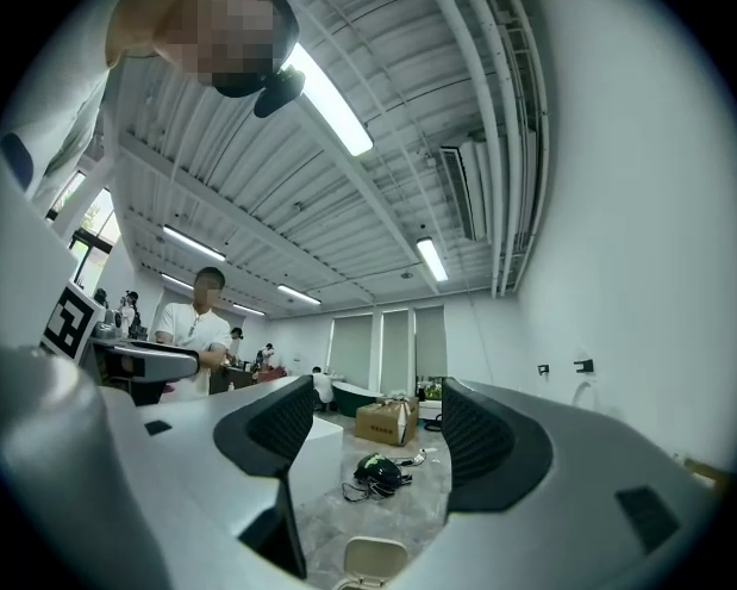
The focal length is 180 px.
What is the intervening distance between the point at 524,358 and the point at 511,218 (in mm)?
2620

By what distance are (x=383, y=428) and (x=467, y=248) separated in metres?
2.969

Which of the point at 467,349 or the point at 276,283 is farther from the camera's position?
the point at 276,283

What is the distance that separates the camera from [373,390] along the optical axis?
4.017 metres

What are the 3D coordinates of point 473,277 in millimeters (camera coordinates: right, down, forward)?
(2106, -352, 3313)

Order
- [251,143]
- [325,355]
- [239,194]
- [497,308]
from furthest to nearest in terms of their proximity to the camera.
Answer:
[325,355] > [497,308] > [239,194] > [251,143]

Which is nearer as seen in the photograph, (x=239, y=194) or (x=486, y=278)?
(x=239, y=194)

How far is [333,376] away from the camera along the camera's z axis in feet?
15.146

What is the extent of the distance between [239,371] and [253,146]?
3.476m

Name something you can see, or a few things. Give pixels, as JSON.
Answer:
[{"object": "lid", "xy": [368, 567]}]

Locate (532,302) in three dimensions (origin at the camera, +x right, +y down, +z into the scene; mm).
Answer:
(2480, 122, 2164)

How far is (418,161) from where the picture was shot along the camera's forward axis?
1.431m

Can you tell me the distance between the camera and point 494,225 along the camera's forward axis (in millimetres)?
1649

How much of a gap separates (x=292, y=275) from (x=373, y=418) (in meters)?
3.203

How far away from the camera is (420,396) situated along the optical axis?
3.494m

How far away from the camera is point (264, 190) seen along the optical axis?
1790mm

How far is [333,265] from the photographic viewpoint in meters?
3.352

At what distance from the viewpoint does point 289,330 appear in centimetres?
616.7
